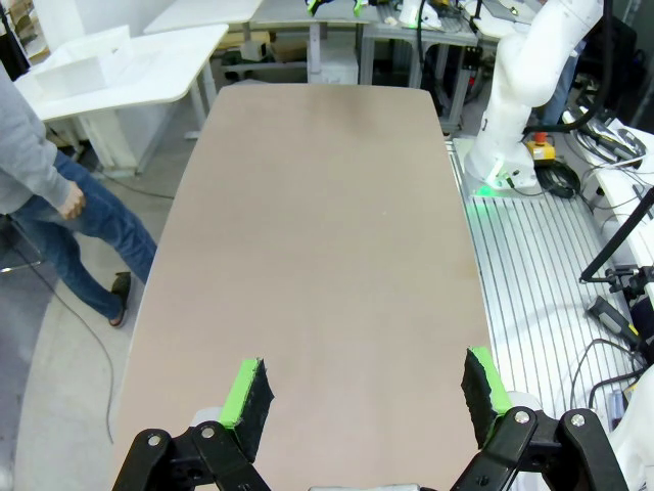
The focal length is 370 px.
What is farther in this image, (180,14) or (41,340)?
(180,14)

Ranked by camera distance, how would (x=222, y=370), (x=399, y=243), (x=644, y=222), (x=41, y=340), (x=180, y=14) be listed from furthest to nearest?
(x=180, y=14)
(x=41, y=340)
(x=644, y=222)
(x=399, y=243)
(x=222, y=370)

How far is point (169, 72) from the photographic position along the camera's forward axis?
109.8 centimetres

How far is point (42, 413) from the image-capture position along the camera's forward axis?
1246 mm

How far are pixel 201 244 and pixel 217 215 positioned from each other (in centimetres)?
7.5

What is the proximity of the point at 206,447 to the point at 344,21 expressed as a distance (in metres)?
1.928

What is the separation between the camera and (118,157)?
2.093 m

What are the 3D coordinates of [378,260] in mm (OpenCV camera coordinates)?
(90, 14, 655)

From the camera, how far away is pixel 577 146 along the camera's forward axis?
972 mm

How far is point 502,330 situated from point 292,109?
2.420ft

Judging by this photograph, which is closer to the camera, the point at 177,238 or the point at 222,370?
the point at 222,370

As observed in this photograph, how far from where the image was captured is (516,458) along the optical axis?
7.1 centimetres

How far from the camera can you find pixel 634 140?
3.204 feet

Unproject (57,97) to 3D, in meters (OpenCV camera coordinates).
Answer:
(-1.045, -0.597, 1.070)

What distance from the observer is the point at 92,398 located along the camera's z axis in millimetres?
1320

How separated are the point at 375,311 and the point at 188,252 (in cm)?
35.9

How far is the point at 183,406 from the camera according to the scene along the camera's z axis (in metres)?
0.502

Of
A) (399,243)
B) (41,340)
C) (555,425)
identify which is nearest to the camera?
(555,425)

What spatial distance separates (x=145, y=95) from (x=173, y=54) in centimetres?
30.5

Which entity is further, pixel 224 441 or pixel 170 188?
pixel 170 188

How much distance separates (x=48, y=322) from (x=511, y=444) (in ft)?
6.904

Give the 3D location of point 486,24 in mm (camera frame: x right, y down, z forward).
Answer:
(901, -1293, 1688)

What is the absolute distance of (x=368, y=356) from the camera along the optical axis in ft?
1.822
